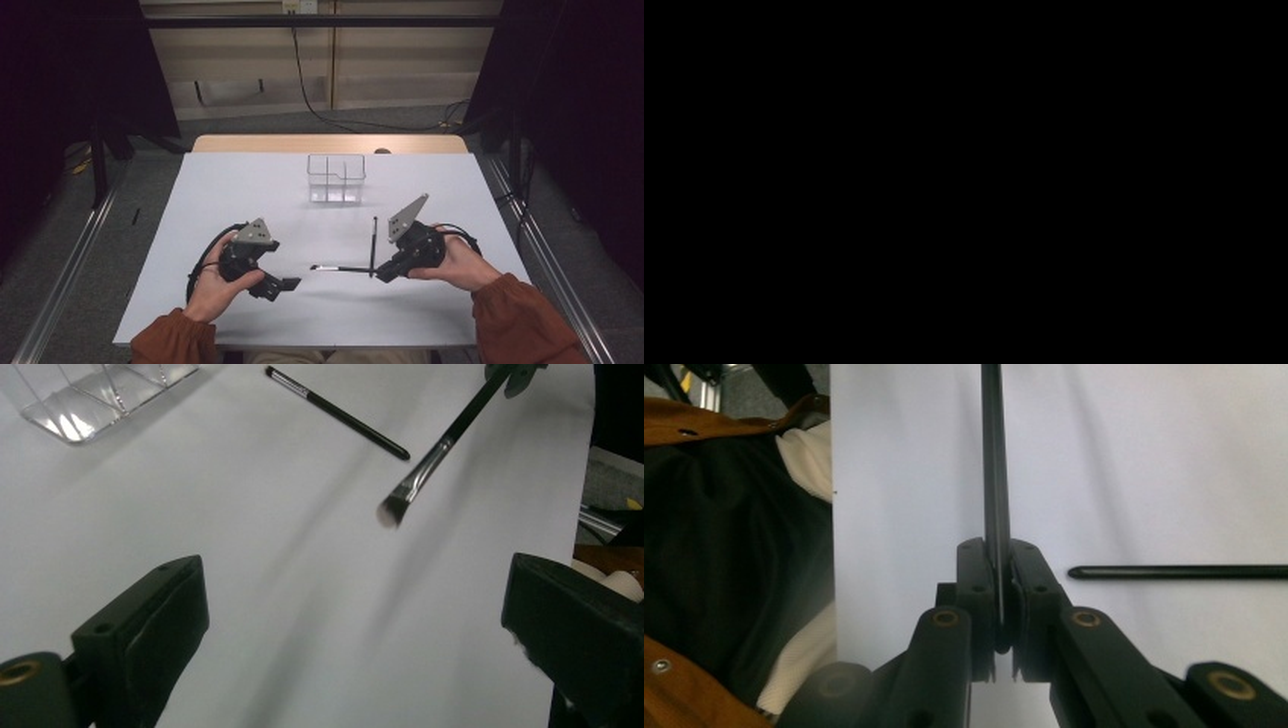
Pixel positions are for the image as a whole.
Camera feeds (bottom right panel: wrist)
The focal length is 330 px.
estimated 3D distance, the white tabletop at (1137, 462) to the orange sleeve at (691, 420) (cm): 39.3
camera-to-spot at (905, 451) distance (cm): 21.1
the orange sleeve at (691, 420) depth (cm): 31.9
depth of the white tabletop at (1137, 462) (cm): 18.0
depth reading for the spot at (951, 479) (cm): 19.9
distance from camera to the spot at (1208, 593) (cm): 15.7
